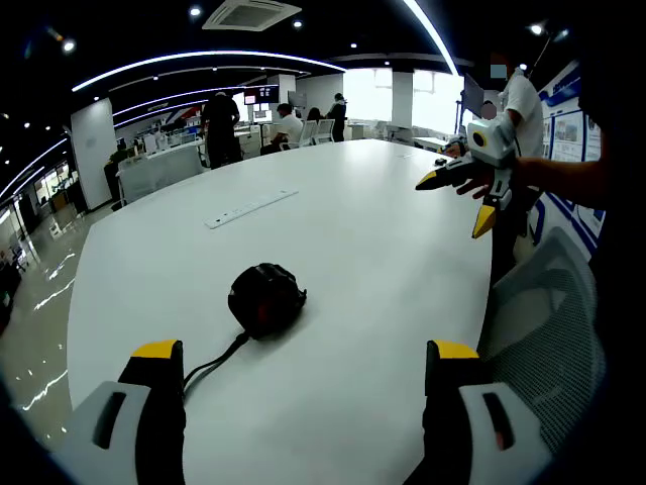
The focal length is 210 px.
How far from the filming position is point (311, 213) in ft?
1.787

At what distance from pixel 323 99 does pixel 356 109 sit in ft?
4.131

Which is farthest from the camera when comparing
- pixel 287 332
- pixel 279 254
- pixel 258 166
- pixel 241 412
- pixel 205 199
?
pixel 258 166

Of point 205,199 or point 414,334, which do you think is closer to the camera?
point 414,334

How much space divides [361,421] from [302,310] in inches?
6.88

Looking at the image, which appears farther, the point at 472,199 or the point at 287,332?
the point at 472,199

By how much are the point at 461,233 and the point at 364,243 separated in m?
0.284

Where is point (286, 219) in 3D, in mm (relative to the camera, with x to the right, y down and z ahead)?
(-77, -79, 523)

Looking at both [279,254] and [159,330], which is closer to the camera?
[159,330]

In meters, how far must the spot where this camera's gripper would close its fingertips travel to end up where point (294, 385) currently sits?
0.136

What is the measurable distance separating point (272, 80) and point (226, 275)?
7.059m

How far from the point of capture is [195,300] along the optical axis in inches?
12.06

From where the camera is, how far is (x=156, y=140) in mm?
3192

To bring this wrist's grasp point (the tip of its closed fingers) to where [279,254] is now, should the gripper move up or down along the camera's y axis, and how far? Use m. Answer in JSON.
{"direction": "up", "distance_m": 0.054}

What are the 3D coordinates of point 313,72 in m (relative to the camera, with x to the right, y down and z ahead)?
(-0.111, -5.201, 4.601)

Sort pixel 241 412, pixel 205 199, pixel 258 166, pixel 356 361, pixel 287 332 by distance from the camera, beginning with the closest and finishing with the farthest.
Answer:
pixel 241 412, pixel 356 361, pixel 287 332, pixel 205 199, pixel 258 166

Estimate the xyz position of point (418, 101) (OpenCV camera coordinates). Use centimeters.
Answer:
(215.2, -319.0, 334.9)

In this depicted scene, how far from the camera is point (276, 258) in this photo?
39.8cm

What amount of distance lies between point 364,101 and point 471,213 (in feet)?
16.693

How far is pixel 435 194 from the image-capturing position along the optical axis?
695 mm

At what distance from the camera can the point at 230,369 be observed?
0.724ft

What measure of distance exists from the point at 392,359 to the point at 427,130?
465.2 cm

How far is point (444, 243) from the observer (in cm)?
43.3

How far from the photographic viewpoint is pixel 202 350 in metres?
0.237

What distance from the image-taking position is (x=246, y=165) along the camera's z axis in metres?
1.067

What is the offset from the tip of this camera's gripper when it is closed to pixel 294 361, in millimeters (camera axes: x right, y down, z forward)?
(-32, 75, 120)

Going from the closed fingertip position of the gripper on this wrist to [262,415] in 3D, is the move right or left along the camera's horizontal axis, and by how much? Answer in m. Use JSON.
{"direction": "left", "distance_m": 0.062}
